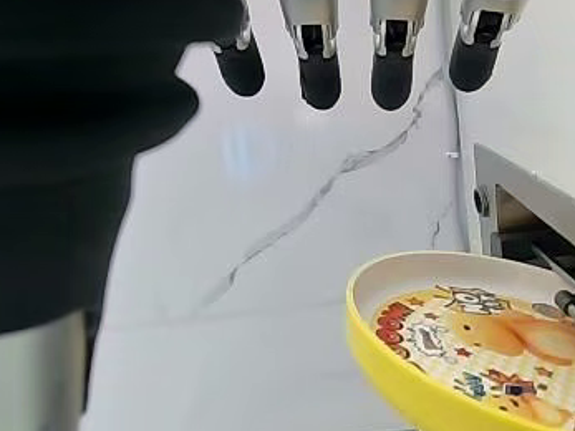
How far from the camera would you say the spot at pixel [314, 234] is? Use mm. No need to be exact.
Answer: about 635 mm
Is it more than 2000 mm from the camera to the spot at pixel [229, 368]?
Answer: no
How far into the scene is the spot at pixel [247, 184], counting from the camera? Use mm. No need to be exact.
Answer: about 628 mm
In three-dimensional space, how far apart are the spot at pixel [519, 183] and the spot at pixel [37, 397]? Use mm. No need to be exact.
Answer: about 343 mm
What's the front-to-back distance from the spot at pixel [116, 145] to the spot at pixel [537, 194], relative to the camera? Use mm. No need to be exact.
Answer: about 253 mm
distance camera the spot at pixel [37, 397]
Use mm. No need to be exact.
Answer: about 74 mm
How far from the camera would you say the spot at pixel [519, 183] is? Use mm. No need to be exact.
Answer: about 352 mm
